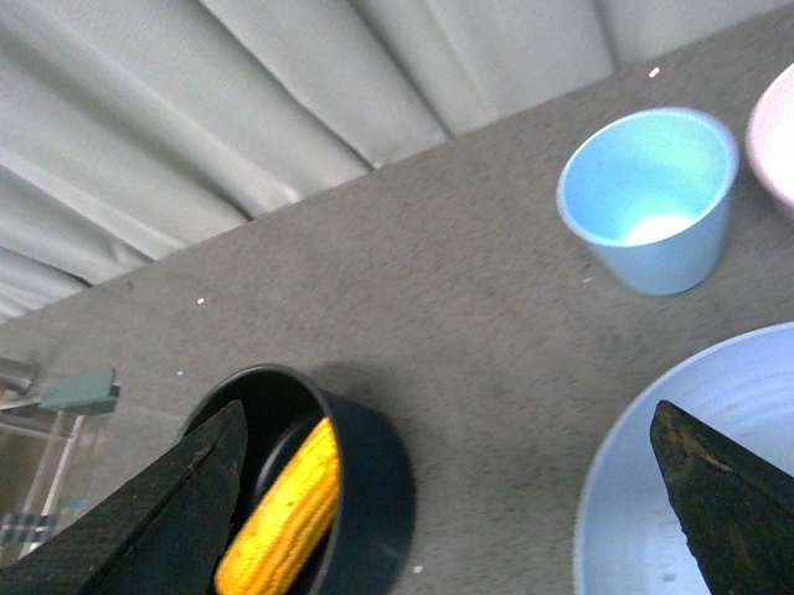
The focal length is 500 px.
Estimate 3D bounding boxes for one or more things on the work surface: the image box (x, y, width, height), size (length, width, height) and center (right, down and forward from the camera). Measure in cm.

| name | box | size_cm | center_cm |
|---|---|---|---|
| blue plastic cup | [557, 108, 181, 187] | [7.4, 7.4, 8.5] | [13.9, -4.2, 26.4] |

